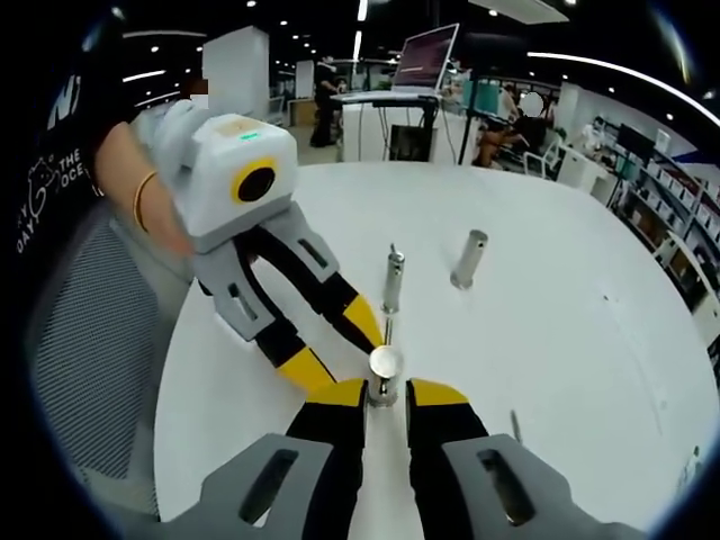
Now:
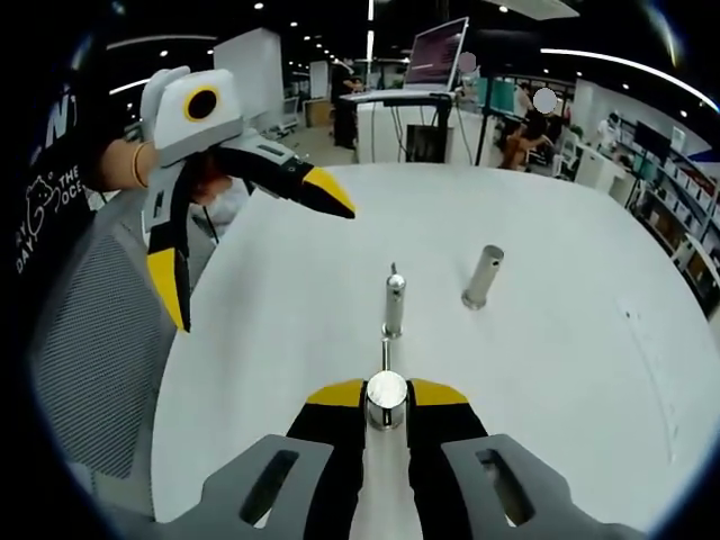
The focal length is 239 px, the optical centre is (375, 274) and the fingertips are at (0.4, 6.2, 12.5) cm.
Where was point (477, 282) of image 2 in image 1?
[464, 264]
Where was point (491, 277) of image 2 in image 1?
[476, 259]
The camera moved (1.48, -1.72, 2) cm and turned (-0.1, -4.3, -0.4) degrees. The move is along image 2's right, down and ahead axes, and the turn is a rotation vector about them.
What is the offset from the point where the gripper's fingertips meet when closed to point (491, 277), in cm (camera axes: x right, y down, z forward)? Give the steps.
In image 1: (476, 259)
Lens distortion: too large to triangulate
Depth ≈ 19.2 cm
Right of the camera ≈ 10.1 cm
Down from the camera ≈ 0.2 cm
Offset = (right, down, depth) - fingertips = (10.1, 0.2, 19.2) - (0.4, 6.2, 12.5) = (9.7, -6.0, 6.7) cm
Between the fingers? no
